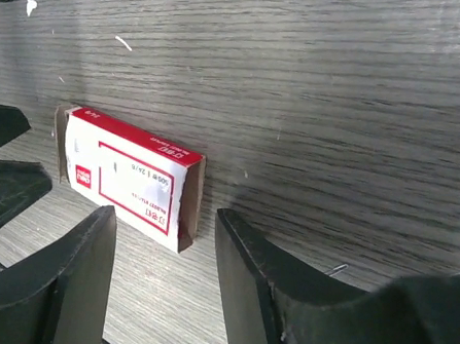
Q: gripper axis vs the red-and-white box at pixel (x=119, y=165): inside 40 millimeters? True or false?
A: true
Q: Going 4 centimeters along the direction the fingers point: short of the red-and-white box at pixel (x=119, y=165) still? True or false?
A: false
